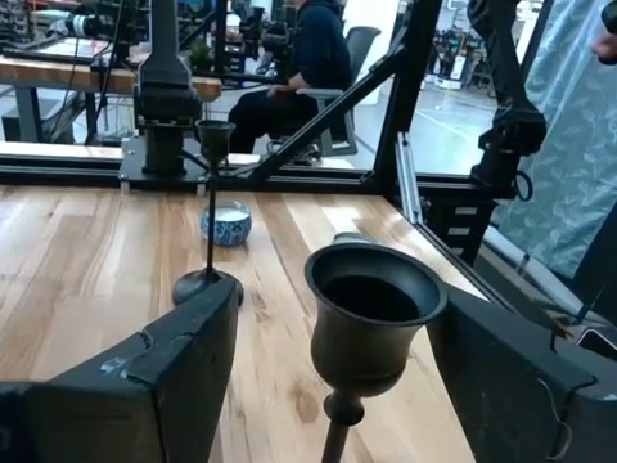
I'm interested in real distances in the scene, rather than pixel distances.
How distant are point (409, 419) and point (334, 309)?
279 mm

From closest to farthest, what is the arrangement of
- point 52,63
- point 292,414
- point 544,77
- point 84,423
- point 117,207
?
point 84,423, point 292,414, point 117,207, point 52,63, point 544,77

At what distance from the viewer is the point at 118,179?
62.0cm

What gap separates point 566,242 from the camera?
254.0cm

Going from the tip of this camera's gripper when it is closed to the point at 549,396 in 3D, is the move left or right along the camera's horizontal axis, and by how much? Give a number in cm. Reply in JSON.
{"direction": "right", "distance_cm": 3.0}

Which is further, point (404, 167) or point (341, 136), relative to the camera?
point (341, 136)

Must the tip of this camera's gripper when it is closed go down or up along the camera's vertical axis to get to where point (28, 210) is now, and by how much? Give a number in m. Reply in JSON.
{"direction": "up", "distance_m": 0.048}

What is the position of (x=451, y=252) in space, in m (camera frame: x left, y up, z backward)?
(-0.199, -0.030, -0.585)

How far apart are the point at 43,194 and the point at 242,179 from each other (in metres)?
0.29

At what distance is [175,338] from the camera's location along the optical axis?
0.07 meters

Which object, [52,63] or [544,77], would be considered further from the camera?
[544,77]

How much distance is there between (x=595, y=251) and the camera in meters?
2.32

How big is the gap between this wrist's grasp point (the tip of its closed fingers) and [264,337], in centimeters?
28.2

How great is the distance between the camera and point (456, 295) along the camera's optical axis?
9.6 cm

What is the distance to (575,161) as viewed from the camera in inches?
94.93

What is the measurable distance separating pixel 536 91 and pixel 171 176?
2.70 m

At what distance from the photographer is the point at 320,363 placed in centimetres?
9.6

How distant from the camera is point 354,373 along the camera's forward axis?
9.1 cm

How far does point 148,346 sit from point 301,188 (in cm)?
65.3

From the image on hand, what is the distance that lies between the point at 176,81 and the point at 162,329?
56.9cm

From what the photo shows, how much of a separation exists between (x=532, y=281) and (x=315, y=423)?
2.72 meters

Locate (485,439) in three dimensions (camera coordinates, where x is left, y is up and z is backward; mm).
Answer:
(-34, -40, -81)

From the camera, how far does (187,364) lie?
2.75 inches

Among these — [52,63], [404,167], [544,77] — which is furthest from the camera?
[544,77]

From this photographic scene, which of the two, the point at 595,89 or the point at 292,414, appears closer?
the point at 292,414

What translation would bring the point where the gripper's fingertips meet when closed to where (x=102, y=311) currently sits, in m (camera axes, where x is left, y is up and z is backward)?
(0.196, -0.054, -0.264)

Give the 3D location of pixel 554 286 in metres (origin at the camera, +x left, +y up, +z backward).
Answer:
(-1.513, -0.337, -2.589)
